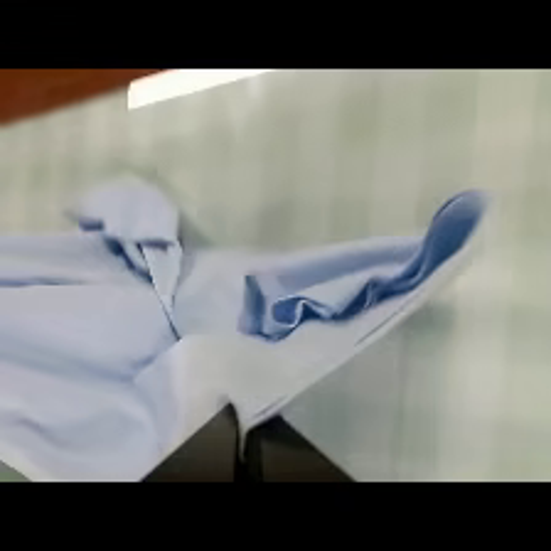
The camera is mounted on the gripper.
Could you figure out which of point (254, 229) and point (458, 355) is farther away? Answer: point (254, 229)
Which is further off, point (426, 439) or point (274, 102)? Answer: point (274, 102)
How much distance lies between point (274, 102) and point (392, 345), point to point? (Unit: cm) Answer: 23.8
depth of point (490, 143)
(Unit: cm) Answer: 39.5
Please estimate how far point (254, 229) lies from point (490, 143). (Unit: cm) Answer: 20.4
what is distance of point (468, 409) to the camera
(Unit: cm) Answer: 41.2
How far into the scene is point (392, 345), counting from the camera? (Unit: cm) Answer: 44.4
